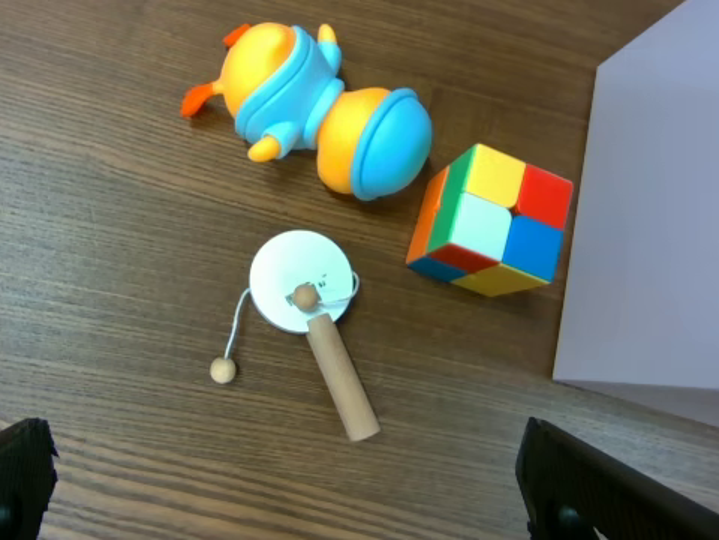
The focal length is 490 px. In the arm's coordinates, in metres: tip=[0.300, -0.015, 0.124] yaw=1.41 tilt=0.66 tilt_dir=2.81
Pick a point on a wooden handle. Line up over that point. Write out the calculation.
Wooden handle: pixel (352, 404)
Going straight down, the gripper lands at: (248, 399)
Gap right in the picture ≈ 0.047 m
Gap up in the picture ≈ -0.001 m
Picture right, in the arm's axes = (cos(yaw), sin(yaw)) = (cos(1.41), sin(1.41)) = (0.160, 0.987)
Picture up, in the arm's axes = (-sin(yaw), cos(yaw)) = (-0.987, 0.160)
Move = gap right * picture right + gap up * picture up = 0.047 * (0.160, 0.987) + (-0.001) * (-0.987, 0.160) = (0.009, 0.046) m
Goal = tip + move = (0.300, -0.015) + (0.009, 0.046) = (0.309, 0.031) m
Distance to move = sqrt(0.009^2 + 0.046^2) = 0.047 m
Lined up to begin with (within 0.02 m)? 0.047 >= 0.02, so no
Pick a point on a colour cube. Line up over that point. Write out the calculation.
Colour cube: pixel (489, 233)
Going straight down, the gripper lands at: (248, 399)
Gap right in the picture ≈ 0.099 m
Gap up in the picture ≈ 0.073 m
Picture right, in the arm's axes = (cos(yaw), sin(yaw)) = (cos(1.41), sin(1.41)) = (0.160, 0.987)
Picture up, in the arm's axes = (-sin(yaw), cos(yaw)) = (-0.987, 0.160)
Move = gap right * picture right + gap up * picture up = 0.099 * (0.160, 0.987) + 0.073 * (-0.987, 0.160) = (-0.056, 0.109) m
Goal = tip + move = (0.300, -0.015) + (-0.056, 0.109) = (0.244, 0.094) m
Distance to move = sqrt((-0.056)^2 + 0.109^2) = 0.123 m
Lined up to begin with (within 0.02 m)? 0.123 >= 0.02, so no
